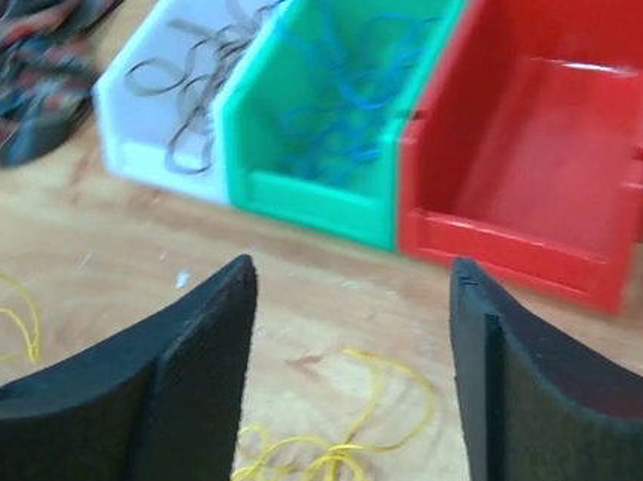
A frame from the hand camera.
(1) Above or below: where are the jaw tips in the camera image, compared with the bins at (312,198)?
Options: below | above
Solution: below
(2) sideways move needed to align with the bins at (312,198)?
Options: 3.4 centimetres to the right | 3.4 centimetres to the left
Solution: 3.4 centimetres to the left
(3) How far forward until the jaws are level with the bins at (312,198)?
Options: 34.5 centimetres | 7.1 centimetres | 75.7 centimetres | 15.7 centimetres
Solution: 15.7 centimetres
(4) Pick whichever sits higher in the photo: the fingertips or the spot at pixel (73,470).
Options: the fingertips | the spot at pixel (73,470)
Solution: the fingertips
